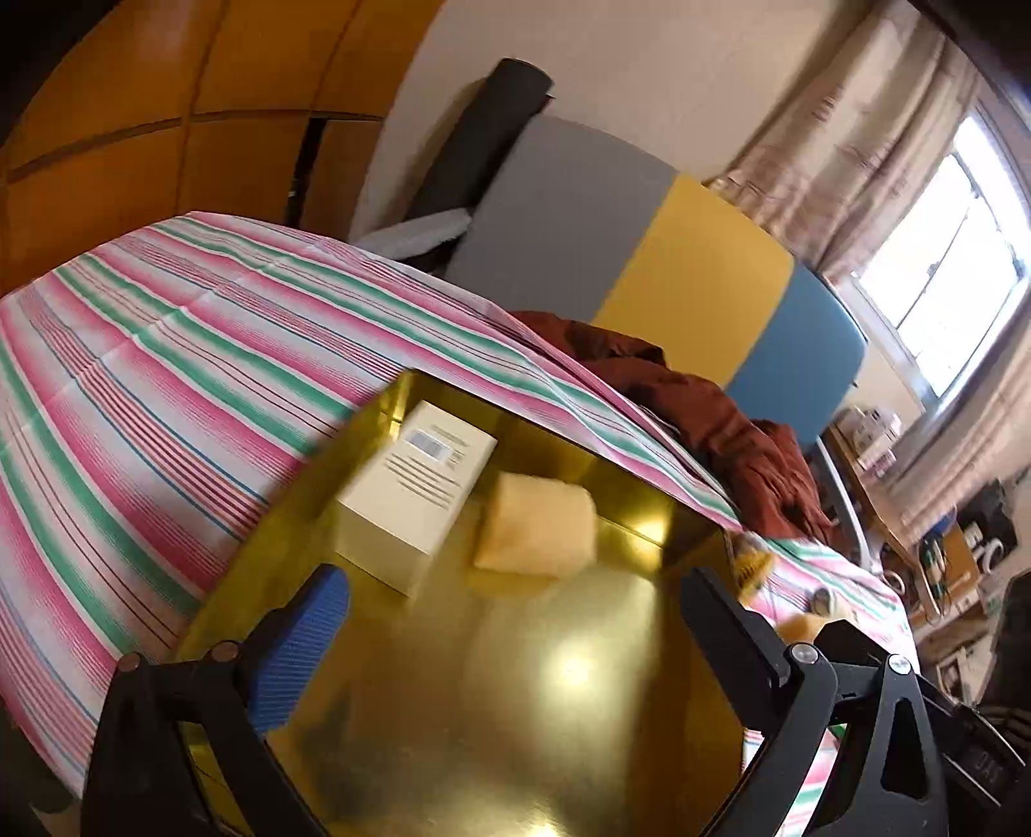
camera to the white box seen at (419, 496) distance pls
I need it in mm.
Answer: about 195 mm
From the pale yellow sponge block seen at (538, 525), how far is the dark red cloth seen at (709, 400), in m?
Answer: about 0.339 m
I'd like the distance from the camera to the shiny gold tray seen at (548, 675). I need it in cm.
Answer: about 20.7 cm
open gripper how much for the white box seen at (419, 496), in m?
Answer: about 0.055 m
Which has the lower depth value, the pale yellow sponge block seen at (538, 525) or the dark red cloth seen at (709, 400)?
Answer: the pale yellow sponge block
